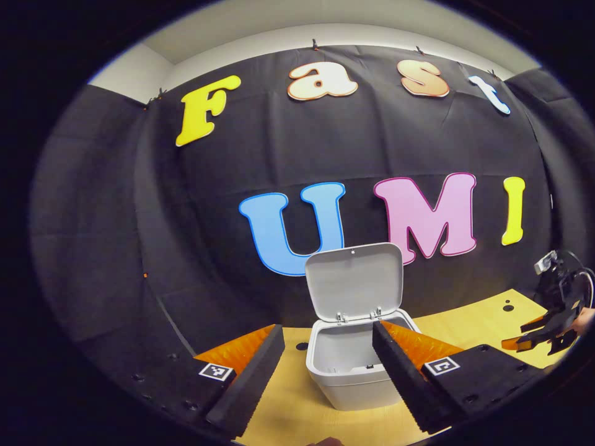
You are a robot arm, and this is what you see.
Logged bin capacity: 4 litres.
What distance separates the desktop at (473,322) from the camera? [m]
0.442 meters
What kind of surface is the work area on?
It's a light wooden tabletop.
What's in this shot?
A fisheye wrist view of a two-jaw gripper facing an open light grey bin on a wooden table, with colourful letters spelling "Fast UMI" on a black curtain behind.
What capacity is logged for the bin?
The bin's logged capacity is 4 litres.
